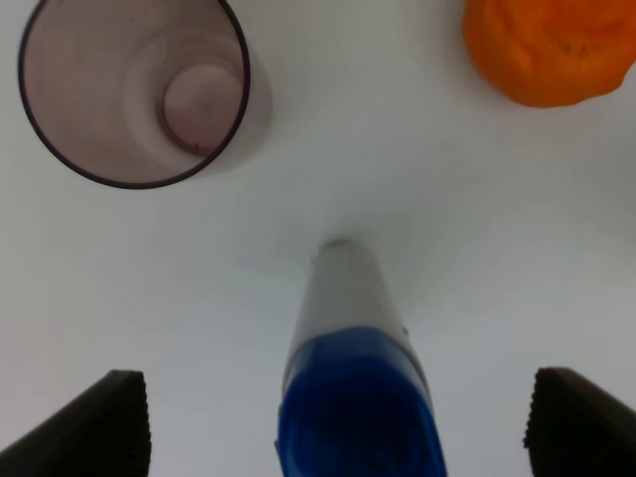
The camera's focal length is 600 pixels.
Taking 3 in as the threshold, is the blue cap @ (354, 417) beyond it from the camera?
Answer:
yes
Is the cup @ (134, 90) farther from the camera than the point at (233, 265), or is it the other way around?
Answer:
the point at (233, 265)
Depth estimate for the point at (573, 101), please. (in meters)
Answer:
0.240 m
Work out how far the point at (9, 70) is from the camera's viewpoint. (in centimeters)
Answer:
28.0 cm
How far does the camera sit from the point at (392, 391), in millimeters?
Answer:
118 mm
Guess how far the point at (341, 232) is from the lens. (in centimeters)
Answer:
28.6 cm
